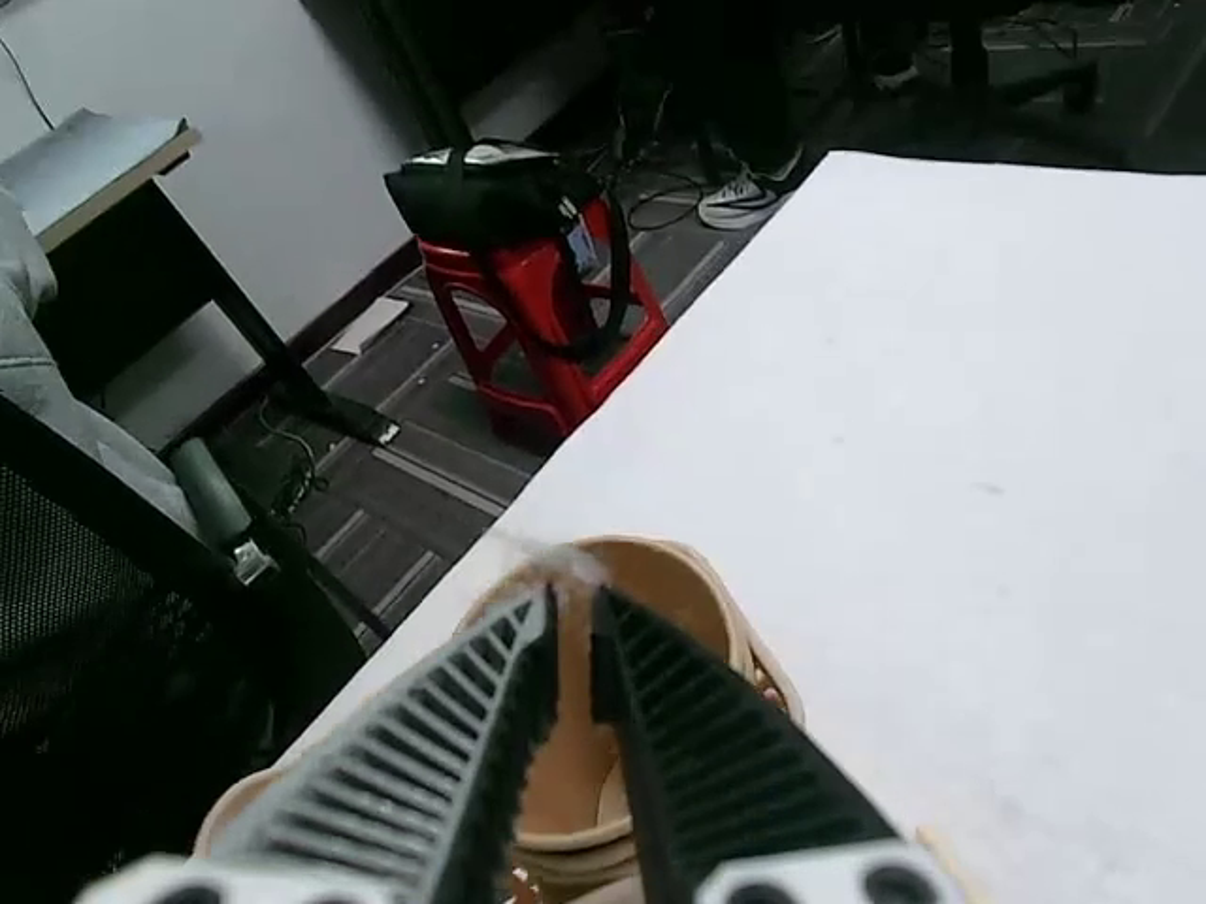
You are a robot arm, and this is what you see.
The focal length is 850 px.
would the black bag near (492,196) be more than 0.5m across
nope
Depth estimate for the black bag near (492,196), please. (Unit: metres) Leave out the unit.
1.3
